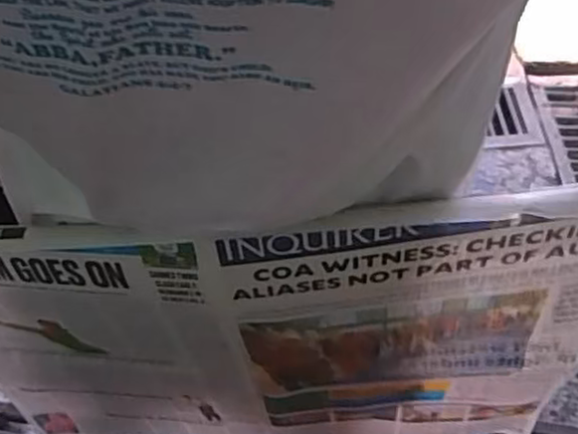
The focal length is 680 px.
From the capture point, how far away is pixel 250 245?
0.469 m

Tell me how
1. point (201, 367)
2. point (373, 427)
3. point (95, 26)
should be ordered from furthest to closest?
1. point (373, 427)
2. point (201, 367)
3. point (95, 26)

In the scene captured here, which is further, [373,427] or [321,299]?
[373,427]

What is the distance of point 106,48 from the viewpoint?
0.250m

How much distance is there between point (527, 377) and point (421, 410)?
0.132m

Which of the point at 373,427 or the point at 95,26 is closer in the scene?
the point at 95,26

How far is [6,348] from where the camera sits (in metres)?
0.654

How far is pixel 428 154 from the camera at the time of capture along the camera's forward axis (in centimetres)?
41.3

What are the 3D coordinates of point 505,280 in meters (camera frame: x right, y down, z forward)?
(0.160, 0.049, 0.531)

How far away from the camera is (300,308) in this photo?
53.2 cm

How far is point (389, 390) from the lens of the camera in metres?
0.716

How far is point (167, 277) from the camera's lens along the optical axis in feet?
1.631

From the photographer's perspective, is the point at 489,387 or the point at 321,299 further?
the point at 489,387

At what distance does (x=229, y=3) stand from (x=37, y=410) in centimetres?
72.0

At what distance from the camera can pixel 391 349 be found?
60.6cm

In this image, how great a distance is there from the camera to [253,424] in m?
0.795

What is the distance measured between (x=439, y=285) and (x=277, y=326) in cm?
13.1

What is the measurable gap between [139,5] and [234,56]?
1.60 inches

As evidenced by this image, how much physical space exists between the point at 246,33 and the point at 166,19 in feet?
0.094

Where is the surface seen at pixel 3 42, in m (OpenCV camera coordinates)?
(-0.109, -0.067, 0.253)

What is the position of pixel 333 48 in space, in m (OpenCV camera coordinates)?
(0.015, -0.060, 0.253)

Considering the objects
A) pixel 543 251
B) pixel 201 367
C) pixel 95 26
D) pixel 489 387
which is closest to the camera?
pixel 95 26

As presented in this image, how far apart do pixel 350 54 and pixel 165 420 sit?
653mm
